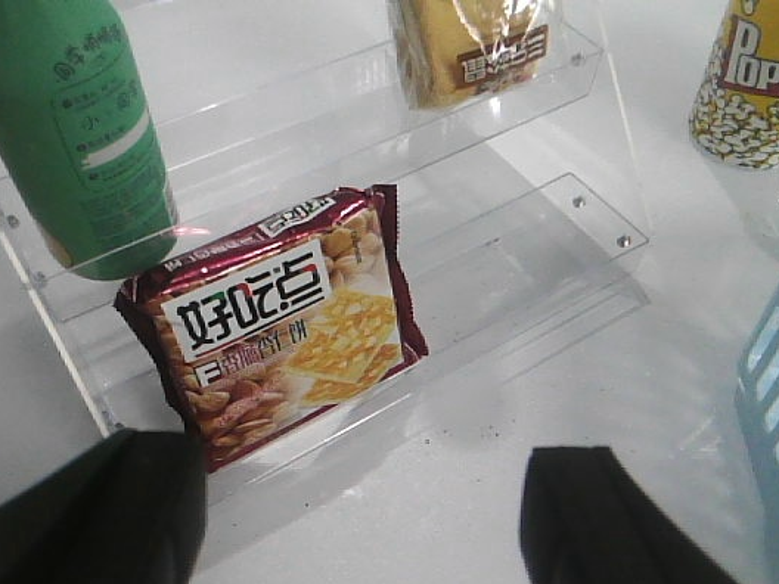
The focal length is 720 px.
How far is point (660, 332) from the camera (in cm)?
46.7
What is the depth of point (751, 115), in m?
0.519
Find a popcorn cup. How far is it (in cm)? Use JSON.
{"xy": [778, 55], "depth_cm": 47.8}
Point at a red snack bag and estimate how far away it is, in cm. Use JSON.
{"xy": [273, 323], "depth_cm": 35.3}
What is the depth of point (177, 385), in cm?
34.8
